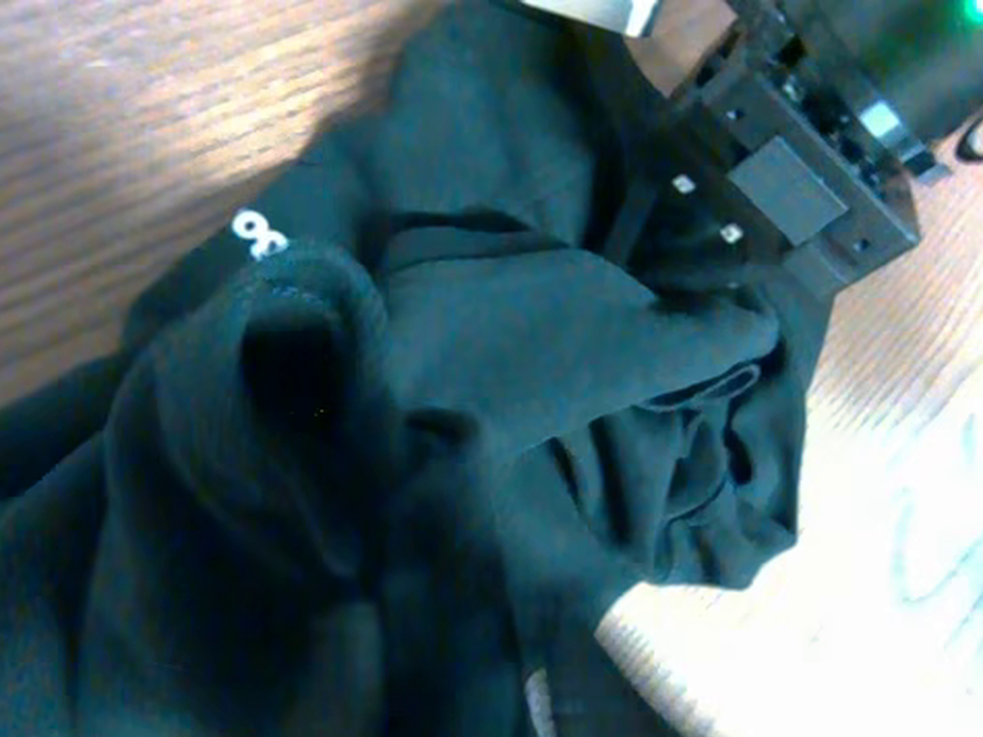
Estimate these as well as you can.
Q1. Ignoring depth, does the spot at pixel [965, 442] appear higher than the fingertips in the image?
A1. yes

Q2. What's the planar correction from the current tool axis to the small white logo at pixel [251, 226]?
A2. 6.0 cm left, 2.5 cm up

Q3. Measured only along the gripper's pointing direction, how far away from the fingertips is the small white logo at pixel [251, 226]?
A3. approx. 12.1 cm

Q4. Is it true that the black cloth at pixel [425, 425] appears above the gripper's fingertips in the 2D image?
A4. yes

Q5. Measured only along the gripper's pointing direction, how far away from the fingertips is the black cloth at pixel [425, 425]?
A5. approx. 7.7 cm

